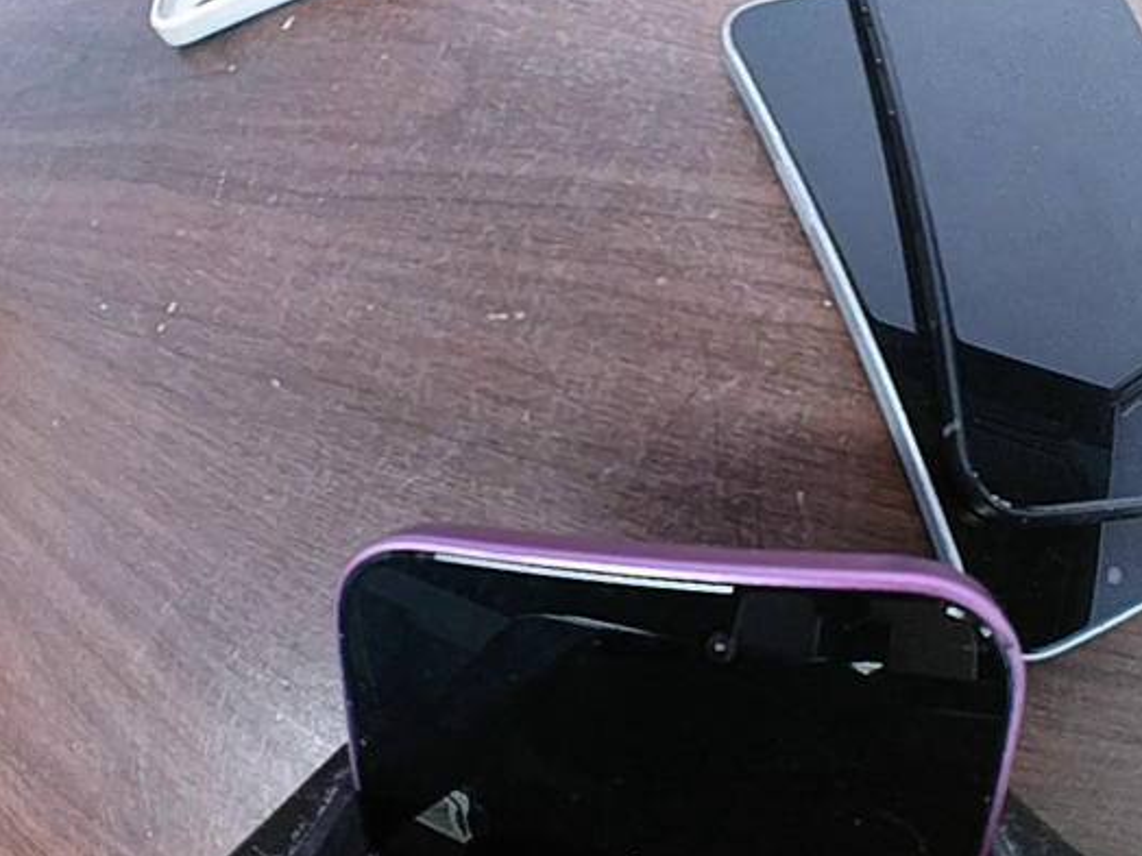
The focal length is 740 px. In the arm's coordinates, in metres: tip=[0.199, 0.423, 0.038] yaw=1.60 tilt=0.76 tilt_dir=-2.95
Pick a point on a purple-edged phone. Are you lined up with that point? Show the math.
Purple-edged phone: at (637, 728)
Where the gripper would land if lowered vertically: (648, 780)
Gap right in the picture ≈ 0.002 m
Gap up in the picture ≈ 0.010 m
Picture right, in the arm's axes = (cos(yaw), sin(yaw)) = (cos(1.60), sin(1.60)) = (-0.029, 1.000)
Picture up, in the arm's axes = (-sin(yaw), cos(yaw)) = (-1.000, -0.029)
Move = gap right · picture right + gap up · picture up = 0.002 · (-0.029, 1.000) + 0.010 · (-1.000, -0.029) = (-0.010, 0.002) m
New position = tip + move = (0.199, 0.423) + (-0.010, 0.002) = (0.189, 0.425) m
Distance to move = √((-0.010)² + 0.002²) = 0.010 m
Lined up (within 0.02 m)? 0.010 < 0.02, so yes
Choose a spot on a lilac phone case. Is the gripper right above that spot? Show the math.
Lilac phone case: at (787, 569)
Where the gripper would land if lowered vertically: (648, 780)
Gap right in the picture ≈ 0.020 m
Gap up in the picture ≈ 0.027 m
Picture right, in the arm's axes = (cos(yaw), sin(yaw)) = (cos(1.60), sin(1.60)) = (-0.029, 1.000)
Picture up, in the arm's axes = (-sin(yaw), cos(yaw)) = (-1.000, -0.029)
Move = gap right · picture right + gap up · picture up = 0.020 · (-0.029, 1.000) + 0.027 · (-1.000, -0.029) = (-0.028, 0.019) m
New position = tip + move = (0.199, 0.423) + (-0.028, 0.019) = (0.171, 0.442) m
Distance to move = √((-0.028)² + 0.019²) = 0.034 m
Lined up (within 0.02 m)? 0.034 ≥ 0.02, so no
